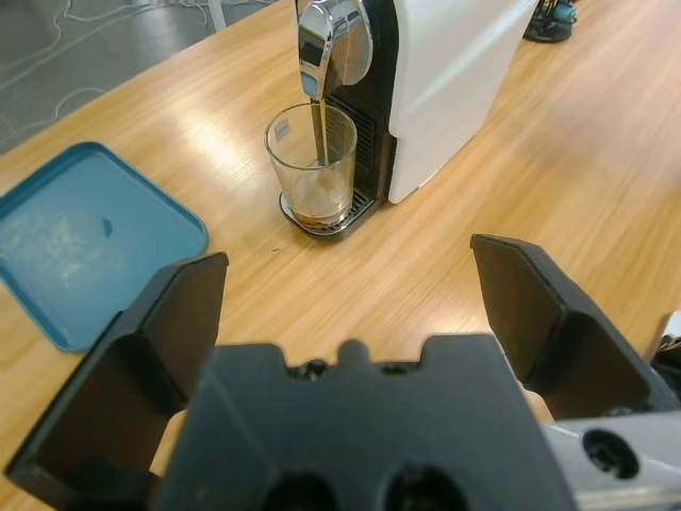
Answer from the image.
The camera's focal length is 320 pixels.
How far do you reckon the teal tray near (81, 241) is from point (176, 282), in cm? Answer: It comes to 34.4 cm.
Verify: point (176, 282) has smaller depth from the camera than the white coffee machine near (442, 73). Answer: yes
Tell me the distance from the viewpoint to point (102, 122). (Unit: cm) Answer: It's about 40.9 cm away.
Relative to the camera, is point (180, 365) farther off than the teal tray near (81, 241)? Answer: no
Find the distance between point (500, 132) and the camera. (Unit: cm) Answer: Point (500, 132) sits about 40.2 cm away.
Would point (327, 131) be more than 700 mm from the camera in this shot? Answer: no
